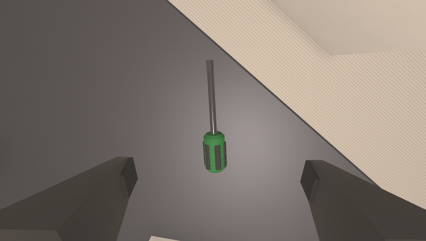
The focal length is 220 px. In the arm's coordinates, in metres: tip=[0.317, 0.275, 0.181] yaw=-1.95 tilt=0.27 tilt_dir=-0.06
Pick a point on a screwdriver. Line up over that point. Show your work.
Screwdriver: pixel (213, 137)
Spot straight below the gripper: (229, 112)
Offset right in the image ≈ -0.015 m
Offset up in the image ≈ -0.022 m
Image right, in the arm's axes = (cos(yaw), sin(yaw)) = (cos(-1.95), sin(-1.95)) = (-0.370, -0.929)
Image up, in the arm's axes = (-sin(yaw), cos(yaw)) = (0.929, -0.370)
Move = offset right × image right + offset up × image up = -0.015 × (-0.370, -0.929) + (-0.022) × (0.929, -0.370) = (-0.015, 0.022) m
Goal = tip + move = (0.317, 0.275) + (-0.015, 0.022) = (0.302, 0.297) m
Distance to move = √((-0.015)² + 0.022²) = 0.027 m
Lined up before moving (within 0.02 m)? 0.027 ≥ 0.02, so no
